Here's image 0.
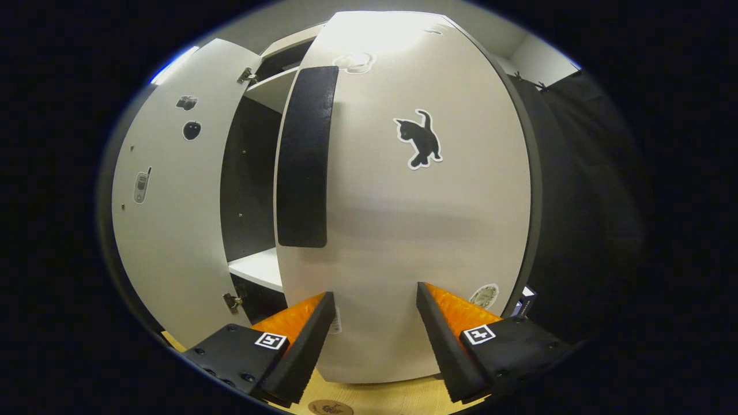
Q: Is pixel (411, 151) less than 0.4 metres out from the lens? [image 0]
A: yep
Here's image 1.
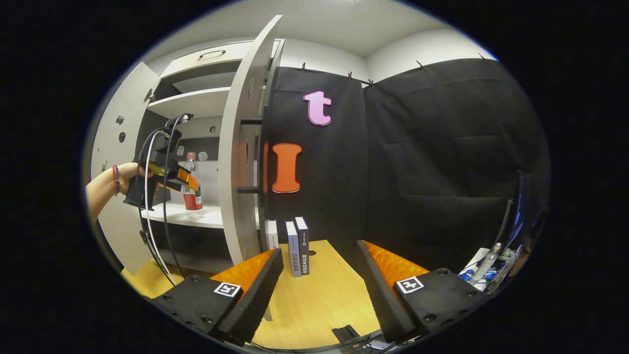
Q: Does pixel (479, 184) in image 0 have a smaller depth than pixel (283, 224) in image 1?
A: yep
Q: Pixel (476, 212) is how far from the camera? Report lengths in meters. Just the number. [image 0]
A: 0.164
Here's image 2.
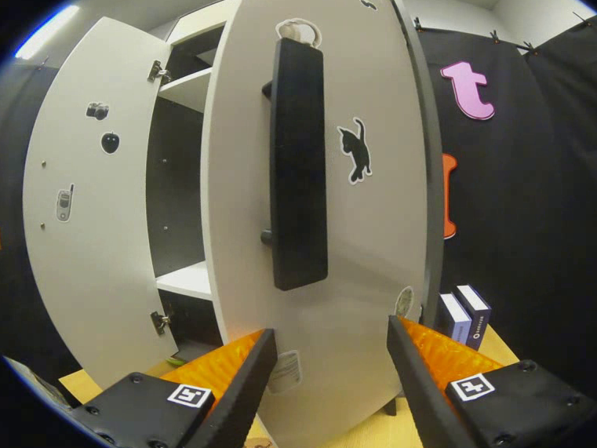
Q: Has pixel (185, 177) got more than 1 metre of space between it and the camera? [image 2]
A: nope
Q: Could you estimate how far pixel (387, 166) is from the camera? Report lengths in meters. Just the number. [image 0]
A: 0.160
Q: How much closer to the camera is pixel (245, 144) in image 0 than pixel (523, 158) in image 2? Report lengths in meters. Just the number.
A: 0.268
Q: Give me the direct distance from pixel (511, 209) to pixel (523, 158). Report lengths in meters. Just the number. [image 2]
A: 0.240
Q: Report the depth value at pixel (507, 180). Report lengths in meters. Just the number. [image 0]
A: 0.161
